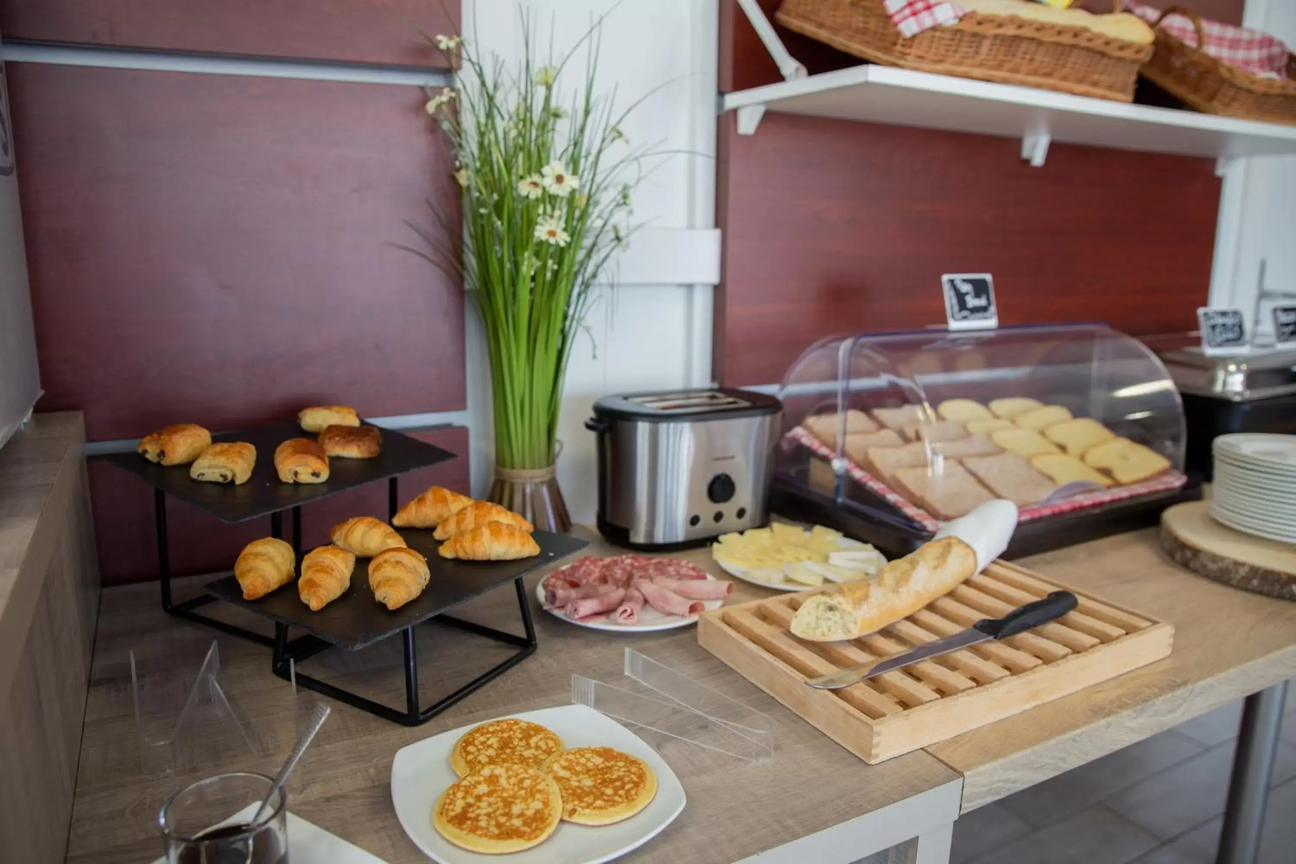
the bread knife with black handle depth from viewpoint (metres): 1.2
the artificial flower arrangement z-depth (metres): 1.5
the clear domed display case at (979,433) → the artificial flower arrangement at (529,239) length (metres): 0.7
measured depth of the clear domed display case (metres): 1.7
distance from camera to the red checkered cloth at (1023,512) (metres): 1.6
farther from camera (the spot at pixel (635,452) vs the spot at pixel (1110,663)): spot at pixel (635,452)
the black tiered slate stand range from camera (metres): 1.2
depth reading for the spot at pixel (246,259) (metres): 1.5
